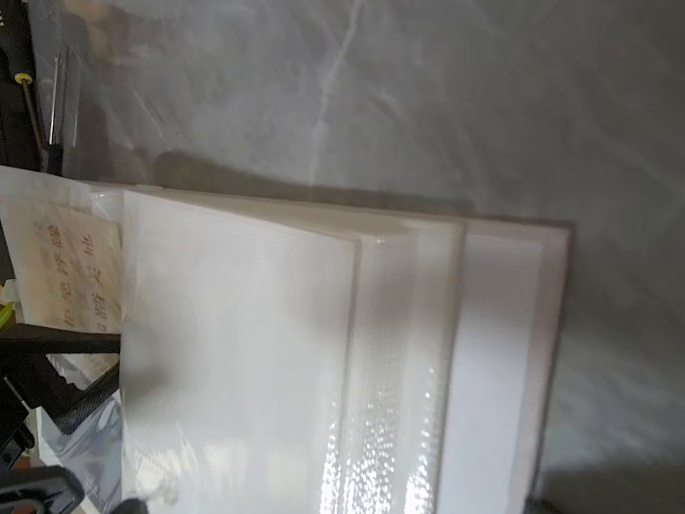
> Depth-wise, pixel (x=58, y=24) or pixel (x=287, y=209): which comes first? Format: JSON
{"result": "pixel (x=287, y=209)"}
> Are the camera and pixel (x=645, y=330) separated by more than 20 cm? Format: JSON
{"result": false}
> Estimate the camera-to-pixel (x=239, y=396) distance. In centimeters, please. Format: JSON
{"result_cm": 15.9}
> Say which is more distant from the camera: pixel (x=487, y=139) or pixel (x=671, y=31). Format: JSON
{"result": "pixel (x=487, y=139)"}
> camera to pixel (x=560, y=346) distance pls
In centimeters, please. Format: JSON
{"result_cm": 8.8}
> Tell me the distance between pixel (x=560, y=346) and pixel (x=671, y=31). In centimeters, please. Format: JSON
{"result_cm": 5.5}
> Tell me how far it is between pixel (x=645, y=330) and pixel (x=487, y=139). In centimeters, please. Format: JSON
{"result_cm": 4.7}
